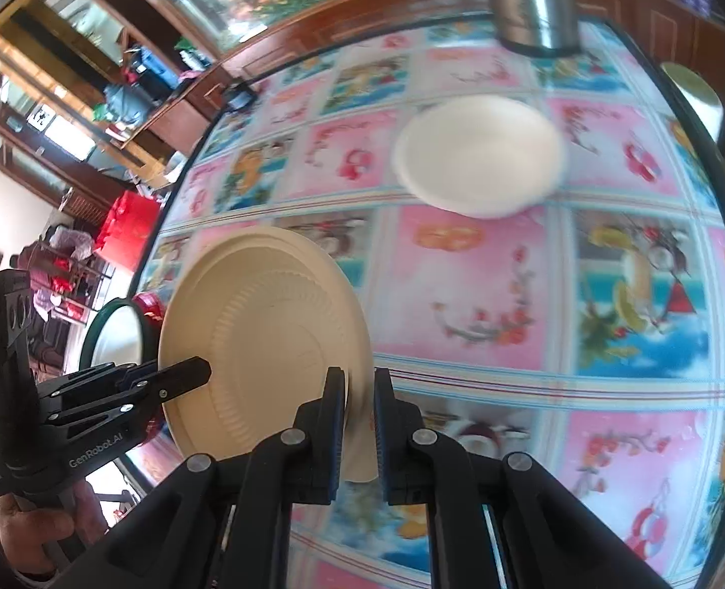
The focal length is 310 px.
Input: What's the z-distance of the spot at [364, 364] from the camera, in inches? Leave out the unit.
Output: 4.4
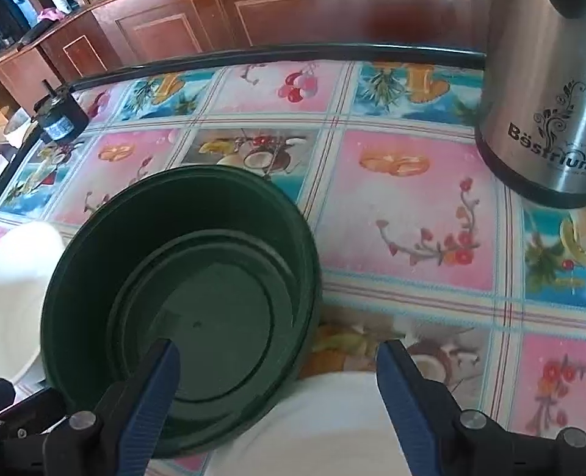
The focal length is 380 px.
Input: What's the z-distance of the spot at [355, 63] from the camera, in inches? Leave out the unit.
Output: 13.6
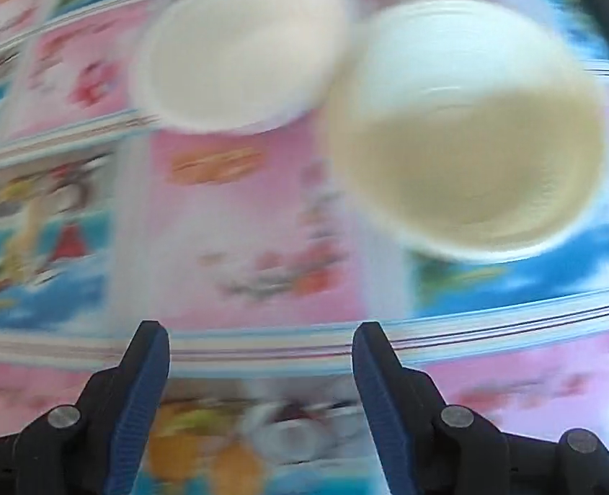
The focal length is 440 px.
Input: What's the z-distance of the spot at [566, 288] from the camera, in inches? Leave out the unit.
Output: 7.7
